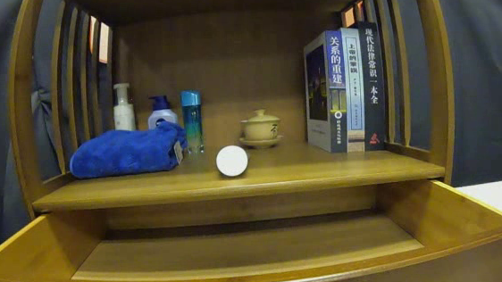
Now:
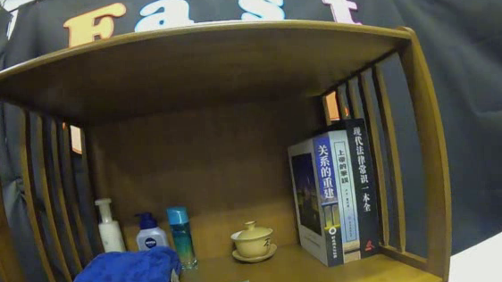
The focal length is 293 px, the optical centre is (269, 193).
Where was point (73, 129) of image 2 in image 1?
[103, 26]
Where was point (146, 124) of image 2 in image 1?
[171, 23]
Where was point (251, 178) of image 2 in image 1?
[266, 76]
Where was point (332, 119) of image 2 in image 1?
[348, 25]
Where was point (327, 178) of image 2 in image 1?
[336, 65]
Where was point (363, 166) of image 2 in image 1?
[372, 62]
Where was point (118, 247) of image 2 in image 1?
[129, 127]
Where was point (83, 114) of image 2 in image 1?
[115, 11]
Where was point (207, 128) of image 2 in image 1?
[229, 29]
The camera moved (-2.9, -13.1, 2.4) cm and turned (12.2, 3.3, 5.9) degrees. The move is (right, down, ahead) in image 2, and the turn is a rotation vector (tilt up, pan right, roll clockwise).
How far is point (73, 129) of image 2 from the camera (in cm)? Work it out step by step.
In image 1: (103, 26)
Lens distortion: too large to triangulate
Depth by eye ≈ 50.9 cm
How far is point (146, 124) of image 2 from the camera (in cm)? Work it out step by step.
In image 1: (171, 23)
Lens distortion: too large to triangulate
Depth by eye ≈ 59.9 cm
